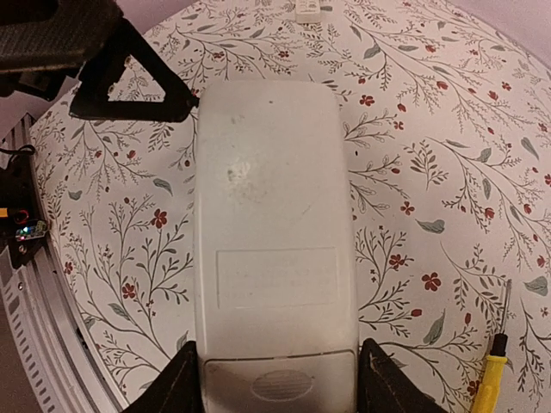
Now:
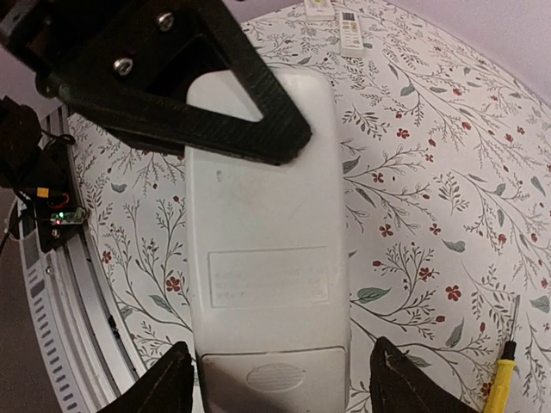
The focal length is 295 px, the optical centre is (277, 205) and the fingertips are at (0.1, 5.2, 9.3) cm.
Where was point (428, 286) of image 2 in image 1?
[400, 275]
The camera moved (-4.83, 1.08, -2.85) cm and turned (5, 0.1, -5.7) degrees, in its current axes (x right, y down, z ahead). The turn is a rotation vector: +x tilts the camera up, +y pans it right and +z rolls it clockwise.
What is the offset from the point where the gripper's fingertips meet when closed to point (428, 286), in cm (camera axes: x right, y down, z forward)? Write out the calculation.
In image 1: (400, 275)
Lens distortion: too large to triangulate
Depth ≈ 24.5 cm
Right of the camera ≈ 14.2 cm
Down from the camera ≈ 7.6 cm
From the fingertips = (right, down, depth) − fingertips = (14.2, 7.6, 24.5) − (0.1, 5.2, 9.3) = (14.1, 2.4, 15.2) cm
Between the fingers? no
